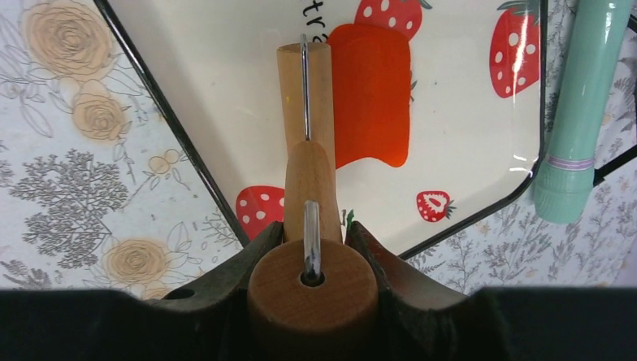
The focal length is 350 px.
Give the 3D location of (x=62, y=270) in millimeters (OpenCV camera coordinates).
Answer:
(-172, 60, 233)

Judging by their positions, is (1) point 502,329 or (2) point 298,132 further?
(2) point 298,132

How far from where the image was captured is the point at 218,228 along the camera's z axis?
25.5 centimetres

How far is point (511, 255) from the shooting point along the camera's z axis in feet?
1.31

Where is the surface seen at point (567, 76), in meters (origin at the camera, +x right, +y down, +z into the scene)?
(0.203, -0.085, 0.285)

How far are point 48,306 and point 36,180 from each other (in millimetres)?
220

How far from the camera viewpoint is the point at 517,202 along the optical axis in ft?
1.18

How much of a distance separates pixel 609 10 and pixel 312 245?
0.30 meters

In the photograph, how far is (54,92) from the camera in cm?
18.7

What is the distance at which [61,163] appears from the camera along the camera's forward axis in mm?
203

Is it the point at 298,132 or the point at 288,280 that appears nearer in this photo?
the point at 288,280

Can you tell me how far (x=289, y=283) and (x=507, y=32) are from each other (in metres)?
0.27

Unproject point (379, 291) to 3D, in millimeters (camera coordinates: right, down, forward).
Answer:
(14, 25, 79)

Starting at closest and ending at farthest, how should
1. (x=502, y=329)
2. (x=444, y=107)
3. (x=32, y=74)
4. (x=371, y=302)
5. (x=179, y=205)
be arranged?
(x=502, y=329), (x=371, y=302), (x=32, y=74), (x=179, y=205), (x=444, y=107)

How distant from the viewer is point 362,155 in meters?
0.27

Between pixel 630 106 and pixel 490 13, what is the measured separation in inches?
8.57

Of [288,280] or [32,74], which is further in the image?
[32,74]

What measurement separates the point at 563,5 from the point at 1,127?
15.18 inches

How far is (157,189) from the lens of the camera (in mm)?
228

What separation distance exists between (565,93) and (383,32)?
0.17m

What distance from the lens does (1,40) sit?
171mm

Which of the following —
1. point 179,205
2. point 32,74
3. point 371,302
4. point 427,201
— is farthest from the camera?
point 427,201

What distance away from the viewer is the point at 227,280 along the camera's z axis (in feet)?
0.27
